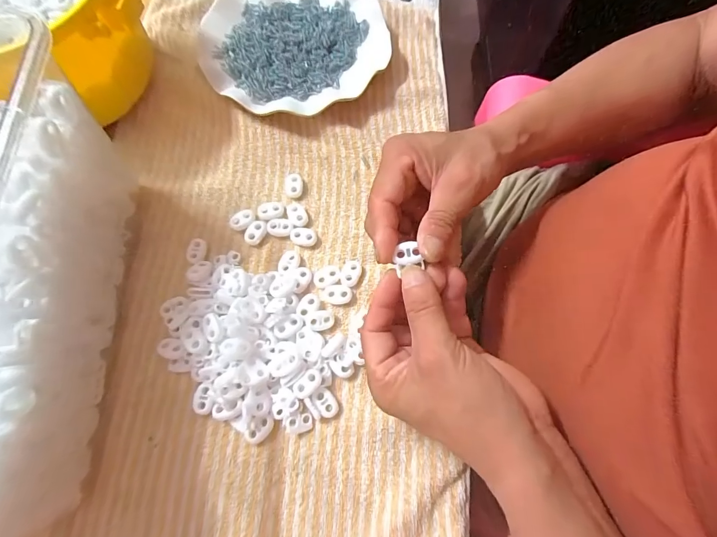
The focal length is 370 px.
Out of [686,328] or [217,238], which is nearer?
[686,328]

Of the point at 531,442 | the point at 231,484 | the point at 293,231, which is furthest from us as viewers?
the point at 293,231

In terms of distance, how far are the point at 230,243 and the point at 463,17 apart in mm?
1255

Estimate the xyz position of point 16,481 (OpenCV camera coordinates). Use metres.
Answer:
(-0.178, 0.111, 0.192)

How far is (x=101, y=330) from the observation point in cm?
26.4

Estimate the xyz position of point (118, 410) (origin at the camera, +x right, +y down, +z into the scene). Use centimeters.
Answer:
(-18.1, 10.7, 27.9)

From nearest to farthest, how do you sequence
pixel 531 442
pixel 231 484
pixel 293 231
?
1. pixel 531 442
2. pixel 231 484
3. pixel 293 231

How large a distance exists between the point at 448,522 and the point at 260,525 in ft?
0.411

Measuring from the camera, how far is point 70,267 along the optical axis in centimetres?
23.2

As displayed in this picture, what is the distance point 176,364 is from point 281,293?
0.095 m

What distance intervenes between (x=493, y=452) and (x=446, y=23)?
1356 millimetres

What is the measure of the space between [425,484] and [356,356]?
0.315 feet

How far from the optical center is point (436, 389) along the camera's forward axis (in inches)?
7.94

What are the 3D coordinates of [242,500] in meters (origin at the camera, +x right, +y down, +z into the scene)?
(-0.079, 0.158, 0.251)

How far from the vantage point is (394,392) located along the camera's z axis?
0.223 m

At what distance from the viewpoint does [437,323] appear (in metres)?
0.212

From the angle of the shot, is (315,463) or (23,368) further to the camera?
(315,463)

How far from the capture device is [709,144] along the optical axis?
22.3cm

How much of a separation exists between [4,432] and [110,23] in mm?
291

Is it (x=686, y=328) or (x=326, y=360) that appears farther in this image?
(x=326, y=360)

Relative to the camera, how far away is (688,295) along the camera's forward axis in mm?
197

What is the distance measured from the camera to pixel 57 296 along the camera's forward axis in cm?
21.9

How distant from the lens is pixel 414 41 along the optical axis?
0.384 m
